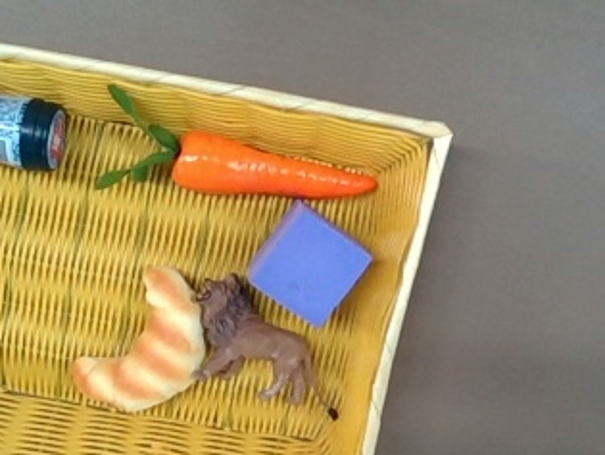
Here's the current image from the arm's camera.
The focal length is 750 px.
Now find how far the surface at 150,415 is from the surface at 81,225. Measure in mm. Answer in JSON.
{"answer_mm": 154}
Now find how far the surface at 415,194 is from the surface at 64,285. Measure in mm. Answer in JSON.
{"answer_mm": 269}
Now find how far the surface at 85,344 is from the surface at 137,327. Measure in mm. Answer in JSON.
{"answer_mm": 43}
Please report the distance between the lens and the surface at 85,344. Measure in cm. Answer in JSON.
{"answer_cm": 56.4}
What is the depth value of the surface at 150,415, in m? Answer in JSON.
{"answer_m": 0.568}
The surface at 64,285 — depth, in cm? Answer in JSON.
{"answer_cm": 55.9}
